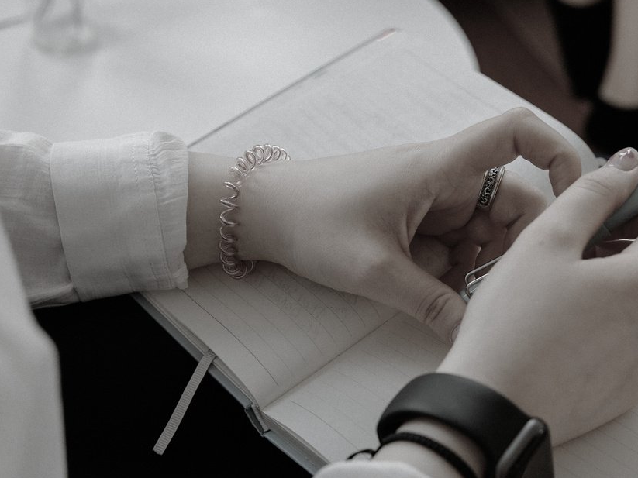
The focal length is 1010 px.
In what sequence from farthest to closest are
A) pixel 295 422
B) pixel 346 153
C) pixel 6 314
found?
pixel 346 153
pixel 295 422
pixel 6 314

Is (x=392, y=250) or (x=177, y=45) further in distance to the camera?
(x=177, y=45)

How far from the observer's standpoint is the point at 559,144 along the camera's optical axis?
571mm

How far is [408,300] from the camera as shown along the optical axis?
55 centimetres

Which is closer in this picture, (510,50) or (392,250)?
(392,250)

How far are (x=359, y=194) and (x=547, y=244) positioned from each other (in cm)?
12

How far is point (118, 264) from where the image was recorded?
594mm

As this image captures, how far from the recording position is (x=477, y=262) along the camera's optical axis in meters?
0.62

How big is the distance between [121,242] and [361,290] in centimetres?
14

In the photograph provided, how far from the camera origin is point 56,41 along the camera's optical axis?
1042 millimetres

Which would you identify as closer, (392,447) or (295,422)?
(392,447)

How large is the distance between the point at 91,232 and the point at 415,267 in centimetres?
19

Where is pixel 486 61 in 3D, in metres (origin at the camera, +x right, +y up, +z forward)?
(0.27, 0.28, 1.62)

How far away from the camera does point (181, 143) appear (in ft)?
2.05

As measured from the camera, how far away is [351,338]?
1.89ft

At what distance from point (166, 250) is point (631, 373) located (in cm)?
27

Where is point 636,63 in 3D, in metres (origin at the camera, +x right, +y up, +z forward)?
(0.44, 0.24, 1.40)

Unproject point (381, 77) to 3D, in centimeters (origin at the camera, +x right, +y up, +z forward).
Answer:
(4, 11, 72)

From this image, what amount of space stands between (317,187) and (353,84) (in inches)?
6.0

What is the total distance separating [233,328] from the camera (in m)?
0.57

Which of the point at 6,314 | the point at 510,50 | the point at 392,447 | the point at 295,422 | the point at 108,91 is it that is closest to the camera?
the point at 6,314

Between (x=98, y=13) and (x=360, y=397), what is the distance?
0.69m

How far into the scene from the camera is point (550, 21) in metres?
1.70
